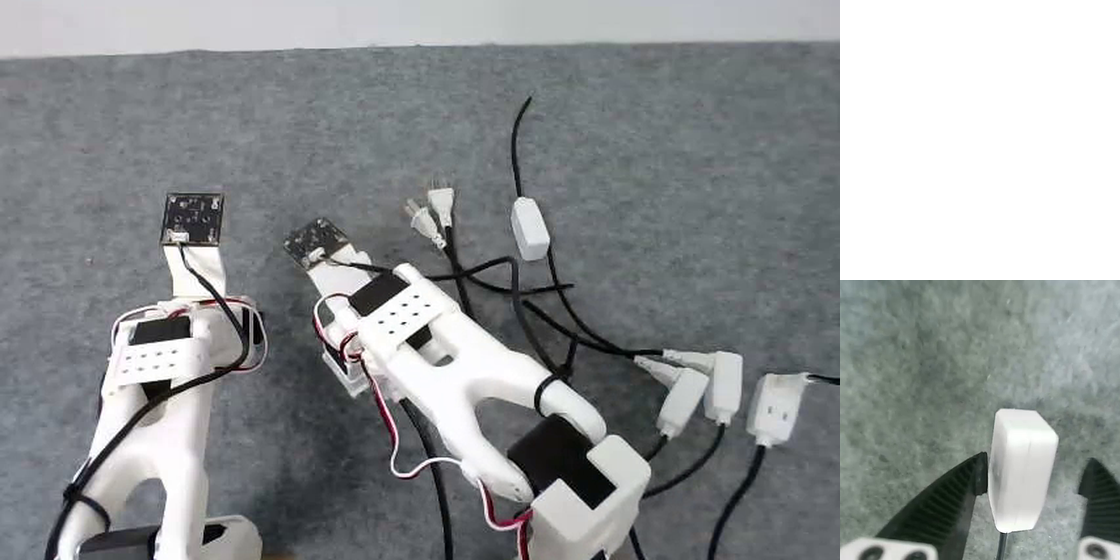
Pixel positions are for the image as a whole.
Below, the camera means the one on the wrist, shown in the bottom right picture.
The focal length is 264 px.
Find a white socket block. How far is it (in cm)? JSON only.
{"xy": [1021, 466], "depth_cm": 11.0}
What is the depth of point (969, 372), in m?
0.131
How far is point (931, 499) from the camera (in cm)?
9.7
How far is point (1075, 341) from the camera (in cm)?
12.5
